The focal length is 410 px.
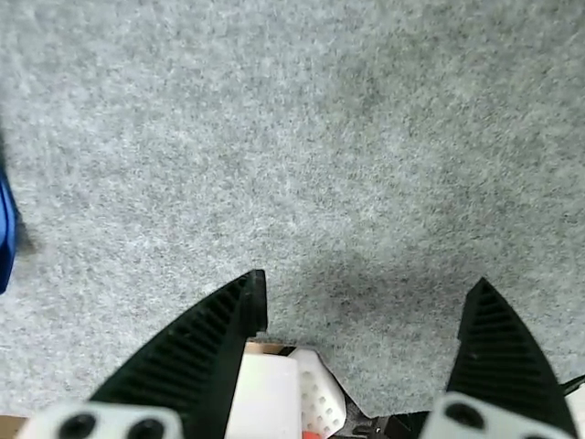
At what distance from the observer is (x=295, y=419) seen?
0.192 m

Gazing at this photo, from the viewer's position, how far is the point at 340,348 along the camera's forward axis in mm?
223

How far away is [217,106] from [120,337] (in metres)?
0.140

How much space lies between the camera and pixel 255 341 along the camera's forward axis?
221 millimetres

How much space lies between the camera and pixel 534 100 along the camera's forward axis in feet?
0.509

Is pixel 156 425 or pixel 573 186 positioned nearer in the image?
pixel 156 425

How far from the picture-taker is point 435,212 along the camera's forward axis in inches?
7.11

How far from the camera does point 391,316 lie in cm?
21.3

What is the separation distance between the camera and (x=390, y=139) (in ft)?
0.539

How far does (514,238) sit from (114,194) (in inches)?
6.95

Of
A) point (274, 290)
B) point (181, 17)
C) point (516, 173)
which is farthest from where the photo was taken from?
point (274, 290)

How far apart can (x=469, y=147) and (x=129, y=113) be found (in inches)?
5.27

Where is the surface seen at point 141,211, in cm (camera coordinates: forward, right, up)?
(18.4, -6.2, 0.2)

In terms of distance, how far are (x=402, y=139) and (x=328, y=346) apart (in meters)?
0.118

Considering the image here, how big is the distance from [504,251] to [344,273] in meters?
0.073

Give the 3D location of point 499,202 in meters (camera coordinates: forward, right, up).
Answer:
(0.177, 0.092, 0.005)

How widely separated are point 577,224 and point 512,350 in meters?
0.123

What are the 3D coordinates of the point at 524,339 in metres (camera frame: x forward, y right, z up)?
(0.093, 0.054, -0.028)

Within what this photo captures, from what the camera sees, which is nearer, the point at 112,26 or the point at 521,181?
the point at 112,26

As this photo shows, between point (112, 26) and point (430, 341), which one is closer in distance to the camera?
point (112, 26)

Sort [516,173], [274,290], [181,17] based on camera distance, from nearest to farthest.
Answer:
[181,17]
[516,173]
[274,290]

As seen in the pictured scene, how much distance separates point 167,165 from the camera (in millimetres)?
172

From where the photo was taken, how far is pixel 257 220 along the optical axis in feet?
0.607
